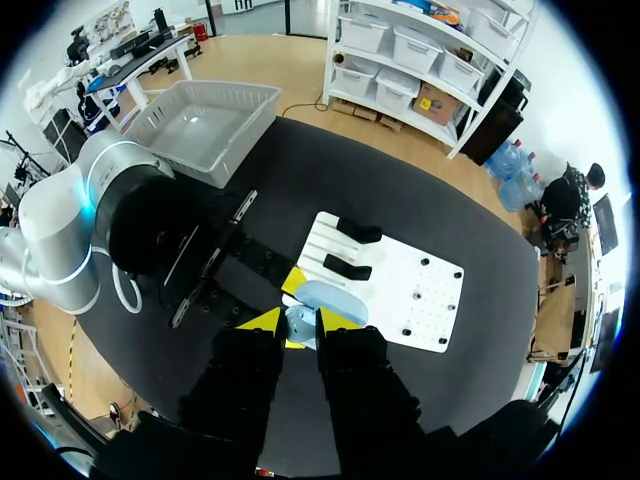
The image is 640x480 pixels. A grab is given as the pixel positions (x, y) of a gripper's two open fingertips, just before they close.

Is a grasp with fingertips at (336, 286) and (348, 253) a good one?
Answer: Yes

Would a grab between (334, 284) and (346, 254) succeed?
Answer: Yes

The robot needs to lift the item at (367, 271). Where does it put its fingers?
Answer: [[339, 283], [348, 257]]

